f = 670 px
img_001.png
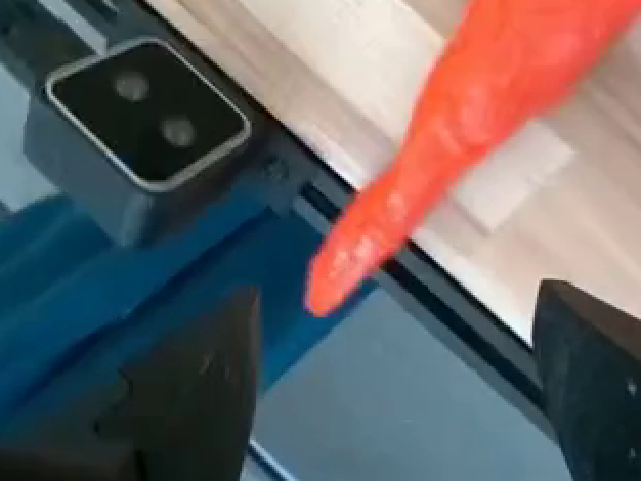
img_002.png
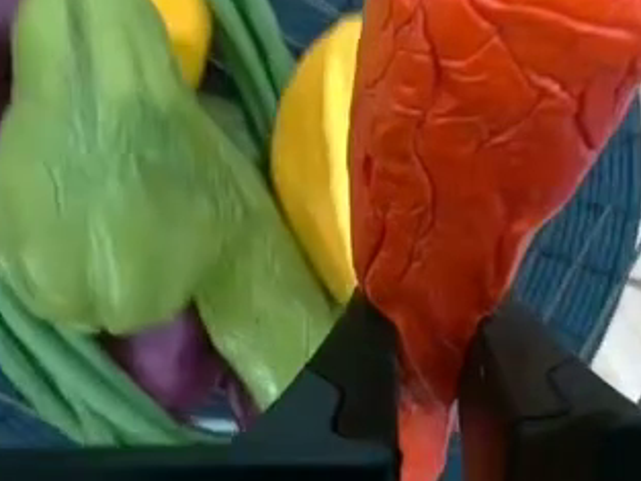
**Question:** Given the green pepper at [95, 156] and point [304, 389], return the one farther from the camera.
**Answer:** green pepper at [95, 156]

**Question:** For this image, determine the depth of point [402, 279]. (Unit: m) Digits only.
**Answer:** 0.085

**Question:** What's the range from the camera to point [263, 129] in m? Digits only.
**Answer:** 0.248

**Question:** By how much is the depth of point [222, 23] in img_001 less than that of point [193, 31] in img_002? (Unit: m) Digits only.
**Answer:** 0.031

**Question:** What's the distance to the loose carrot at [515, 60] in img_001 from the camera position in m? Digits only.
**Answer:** 0.130

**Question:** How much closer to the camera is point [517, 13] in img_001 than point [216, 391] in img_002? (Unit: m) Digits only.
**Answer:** 0.098

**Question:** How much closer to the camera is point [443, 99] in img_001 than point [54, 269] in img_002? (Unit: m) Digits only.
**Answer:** 0.033

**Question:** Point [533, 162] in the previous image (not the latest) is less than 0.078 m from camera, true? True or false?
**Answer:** false

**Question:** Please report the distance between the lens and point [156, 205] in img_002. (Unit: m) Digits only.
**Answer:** 0.191

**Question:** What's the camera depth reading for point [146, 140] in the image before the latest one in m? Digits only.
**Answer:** 0.174

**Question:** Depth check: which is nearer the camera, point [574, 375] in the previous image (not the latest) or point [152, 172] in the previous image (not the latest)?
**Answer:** point [574, 375] in the previous image (not the latest)

